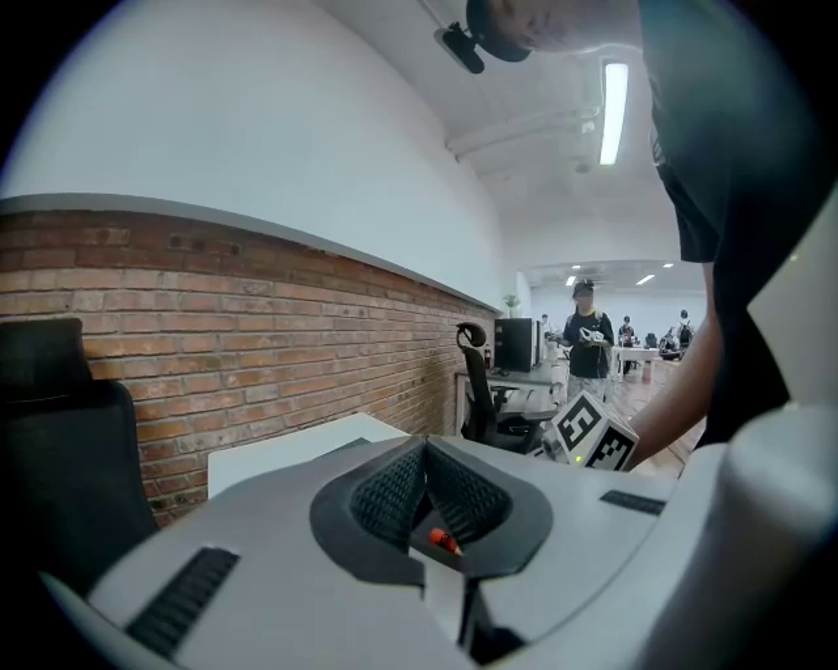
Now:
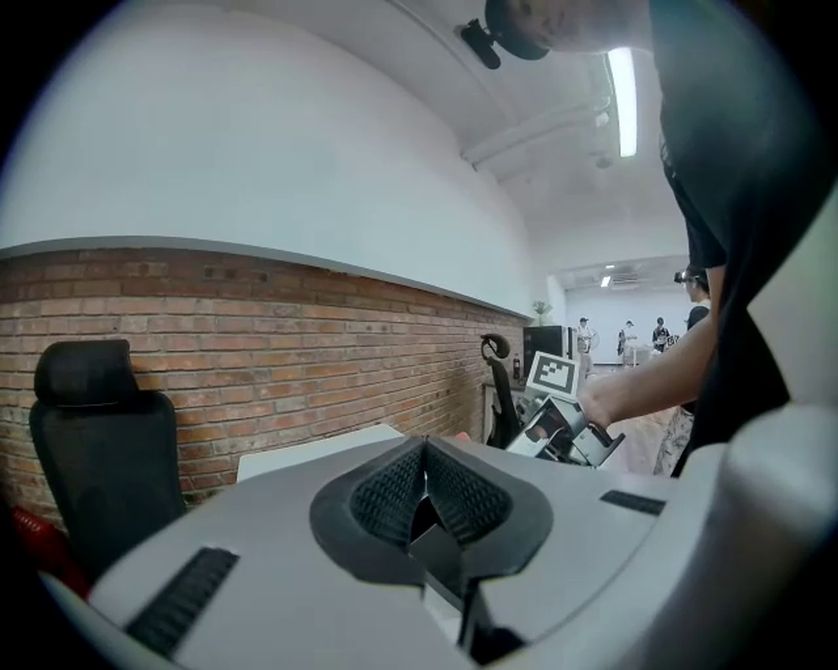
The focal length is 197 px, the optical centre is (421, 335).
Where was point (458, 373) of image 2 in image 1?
[433, 362]
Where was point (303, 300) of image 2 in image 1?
[276, 277]
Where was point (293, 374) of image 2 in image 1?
[265, 360]
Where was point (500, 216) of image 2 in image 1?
[478, 210]
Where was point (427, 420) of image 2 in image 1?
[403, 409]
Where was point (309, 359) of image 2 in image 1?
[282, 343]
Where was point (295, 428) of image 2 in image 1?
[267, 420]
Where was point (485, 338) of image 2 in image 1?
[461, 327]
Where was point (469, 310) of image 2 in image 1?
[443, 300]
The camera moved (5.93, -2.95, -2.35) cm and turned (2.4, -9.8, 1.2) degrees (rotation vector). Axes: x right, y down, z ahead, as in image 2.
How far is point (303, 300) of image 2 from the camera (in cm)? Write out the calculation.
In image 1: (276, 277)
Lens distortion: too large to triangulate
Estimated depth ≈ 71.5 cm
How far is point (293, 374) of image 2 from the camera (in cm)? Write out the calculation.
In image 1: (265, 360)
Lens distortion: too large to triangulate
Estimated depth ≈ 67.7 cm
